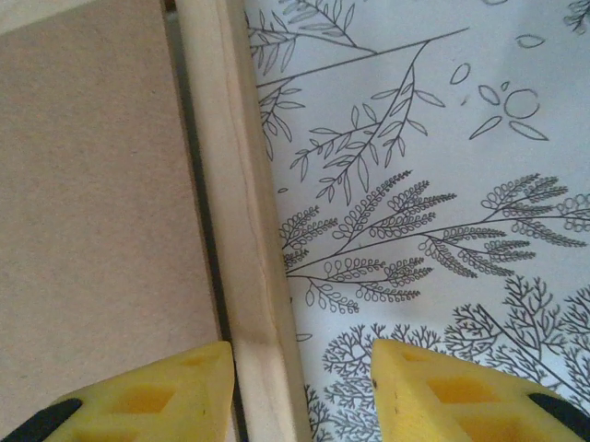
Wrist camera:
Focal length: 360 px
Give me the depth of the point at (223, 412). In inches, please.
Looks like 3.3 inches.
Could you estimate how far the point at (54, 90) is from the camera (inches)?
About 4.6 inches.
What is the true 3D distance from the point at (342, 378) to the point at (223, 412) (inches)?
~1.7 inches
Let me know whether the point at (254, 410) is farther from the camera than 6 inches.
No.
